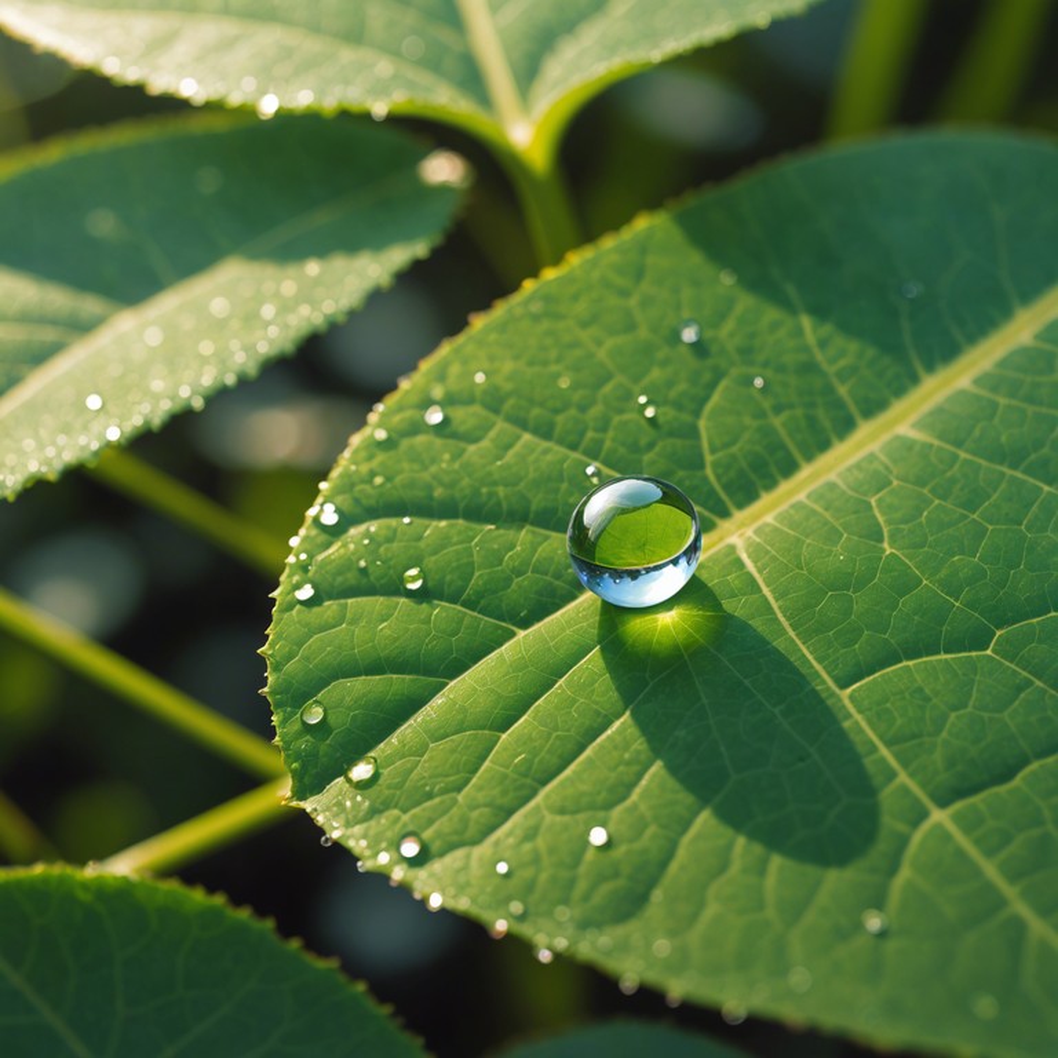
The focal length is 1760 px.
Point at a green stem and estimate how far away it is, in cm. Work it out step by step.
Location: (190, 510)
Opposite edges: (101, 459), (281, 564)
Span in the image = sqrt((281 - 101)**2 + (564 - 459)**2) = 208 px
Physical span ~ 1.1 cm
Distance = focal length * physical span / span in the image = 1760 * 1.1 / 208 = 9.3 cm
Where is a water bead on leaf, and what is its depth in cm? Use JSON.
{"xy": [634, 540], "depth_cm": 5.5}
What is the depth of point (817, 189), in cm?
6.9
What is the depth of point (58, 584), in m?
0.101
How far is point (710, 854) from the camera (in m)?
0.051
